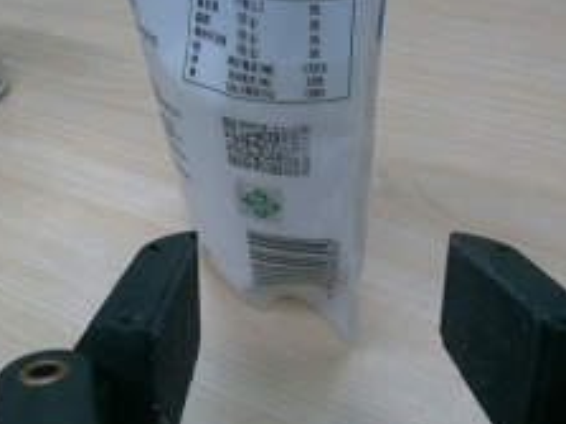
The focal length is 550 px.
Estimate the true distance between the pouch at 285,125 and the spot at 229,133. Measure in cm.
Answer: Around 1.4 cm, point to point.
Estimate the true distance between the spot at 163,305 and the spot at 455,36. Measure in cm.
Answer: Around 29.1 cm, point to point.
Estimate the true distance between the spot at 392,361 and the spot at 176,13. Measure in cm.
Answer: Around 11.8 cm, point to point.
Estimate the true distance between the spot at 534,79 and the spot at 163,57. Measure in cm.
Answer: Around 22.2 cm, point to point.
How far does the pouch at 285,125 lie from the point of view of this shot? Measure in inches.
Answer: 4.8 in or so.
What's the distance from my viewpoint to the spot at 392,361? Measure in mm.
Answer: Somewhere near 172 mm.
